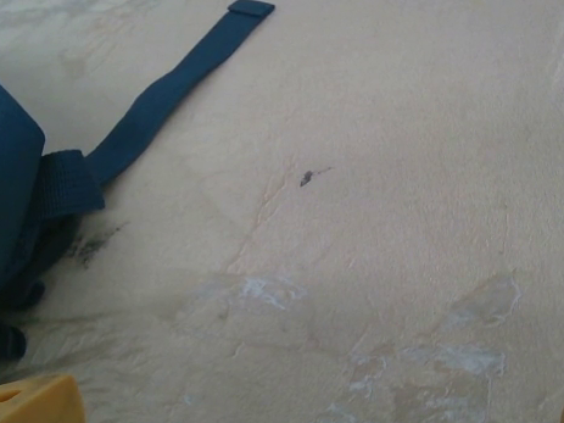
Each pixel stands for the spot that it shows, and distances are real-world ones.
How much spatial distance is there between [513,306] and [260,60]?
0.184m

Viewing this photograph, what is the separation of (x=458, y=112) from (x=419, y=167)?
0.040 meters

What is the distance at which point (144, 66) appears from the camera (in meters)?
0.280

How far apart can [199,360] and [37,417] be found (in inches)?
3.10

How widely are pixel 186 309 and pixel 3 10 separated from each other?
0.297 metres

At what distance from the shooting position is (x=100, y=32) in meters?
0.313

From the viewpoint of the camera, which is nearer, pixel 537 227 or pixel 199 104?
pixel 537 227

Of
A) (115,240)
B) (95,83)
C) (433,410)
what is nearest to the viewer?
(433,410)

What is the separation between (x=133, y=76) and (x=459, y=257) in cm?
20.4

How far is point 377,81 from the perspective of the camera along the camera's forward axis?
239 millimetres

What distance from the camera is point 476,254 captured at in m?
0.168

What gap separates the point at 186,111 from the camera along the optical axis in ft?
0.812

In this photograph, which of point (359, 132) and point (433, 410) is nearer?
point (433, 410)

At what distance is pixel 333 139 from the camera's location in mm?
218

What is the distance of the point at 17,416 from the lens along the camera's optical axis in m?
0.080

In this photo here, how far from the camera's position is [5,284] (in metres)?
0.182

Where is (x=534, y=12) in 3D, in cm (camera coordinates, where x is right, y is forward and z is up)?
(14.1, 25.7, 11.1)

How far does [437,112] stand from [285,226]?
0.092 meters

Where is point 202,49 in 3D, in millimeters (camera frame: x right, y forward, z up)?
(-45, 281, 93)

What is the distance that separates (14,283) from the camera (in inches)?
7.20

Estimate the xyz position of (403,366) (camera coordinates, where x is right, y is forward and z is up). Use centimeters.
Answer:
(3.9, 14.7, -4.9)

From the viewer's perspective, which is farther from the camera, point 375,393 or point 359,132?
point 359,132

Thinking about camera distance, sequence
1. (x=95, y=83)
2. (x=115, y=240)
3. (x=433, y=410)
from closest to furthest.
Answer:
(x=433, y=410)
(x=115, y=240)
(x=95, y=83)
